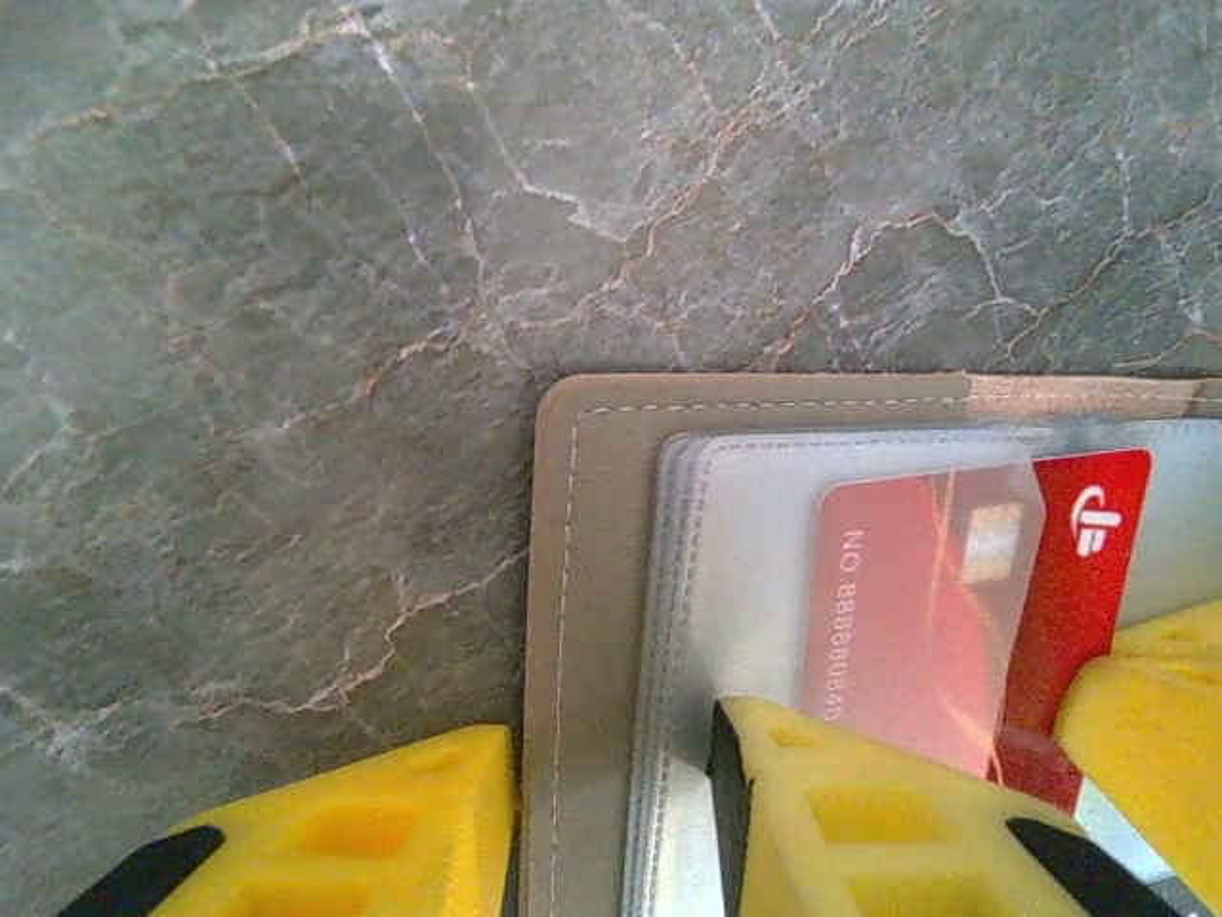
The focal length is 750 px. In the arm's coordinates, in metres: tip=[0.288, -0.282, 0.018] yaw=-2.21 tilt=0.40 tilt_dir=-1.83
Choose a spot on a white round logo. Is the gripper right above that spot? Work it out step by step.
White round logo: pixel (1093, 518)
Spot straight below the gripper: (599, 717)
Error right in the picture ≈ 0.070 m
Error up in the picture ≈ 0.021 m
Picture right, in the arm's axes = (cos(yaw), sin(yaw)) = (cos(-2.21), sin(-2.21)) = (-0.597, -0.803)
Picture up, in the arm's axes = (-sin(yaw), cos(yaw)) = (0.803, -0.597)
Move = error right * picture right + error up * picture up = 0.070 * (-0.597, -0.803) + 0.021 * (0.803, -0.597) = (-0.025, -0.069) m
New position = tip + move = (0.288, -0.282) + (-0.025, -0.069) = (0.263, -0.351) m
Length of the move = sqrt((-0.025)^2 + (-0.069)^2) = 0.073 m
Lined up (within 0.02 m)? 0.073 >= 0.02, so no
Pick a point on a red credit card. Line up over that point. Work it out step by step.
Red credit card: pixel (955, 612)
Spot straight below the gripper: (599, 717)
Error right in the picture ≈ 0.049 m
Error up in the picture ≈ 0.009 m
Picture right, in the arm's axes = (cos(yaw), sin(yaw)) = (cos(-2.21), sin(-2.21)) = (-0.597, -0.803)
Picture up, in the arm's axes = (-sin(yaw), cos(yaw)) = (0.803, -0.597)
Move = error right * picture right + error up * picture up = 0.049 * (-0.597, -0.803) + 0.009 * (0.803, -0.597) = (-0.022, -0.045) m
New position = tip + move = (0.288, -0.282) + (-0.022, -0.045) = (0.266, -0.327) m
Length of the move = sqrt((-0.022)^2 + (-0.045)^2) = 0.050 m
Lined up already (within 0.02 m)? 0.050 >= 0.02, so no
